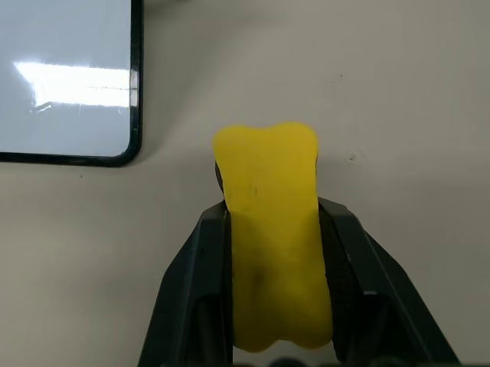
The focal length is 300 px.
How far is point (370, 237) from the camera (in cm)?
7.4
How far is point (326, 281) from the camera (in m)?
0.076
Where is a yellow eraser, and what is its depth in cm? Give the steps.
Location: (268, 164)
Opposite edges: (264, 128), (281, 338)
Size in pixels = sqrt((281 - 264)^2 + (338 - 128)^2) = 211 px
Actual size: about 6.0 cm
Distance from the camera = focal length * actual size / size in pixels = 300 * 6.0 / 211 = 8.5 cm
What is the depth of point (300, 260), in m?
0.078
